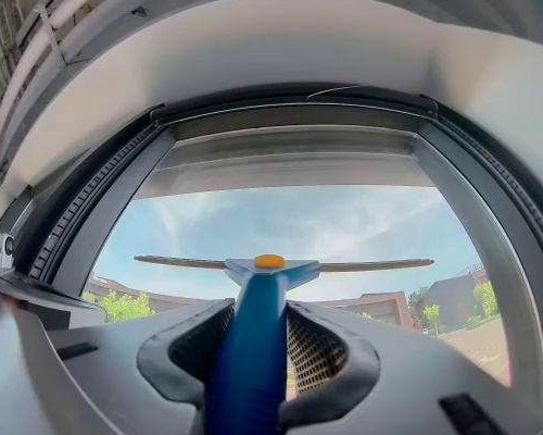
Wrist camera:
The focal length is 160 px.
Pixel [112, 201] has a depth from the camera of 22.4 cm.
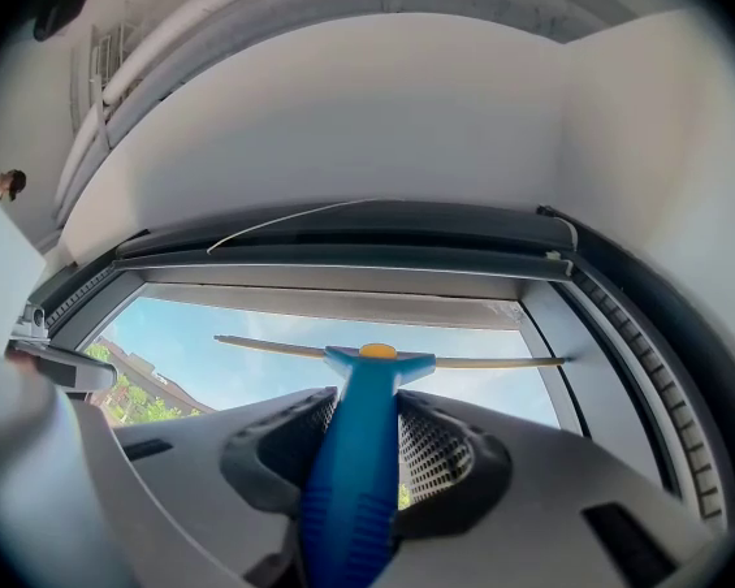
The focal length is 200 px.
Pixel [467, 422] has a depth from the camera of 6.4 cm.
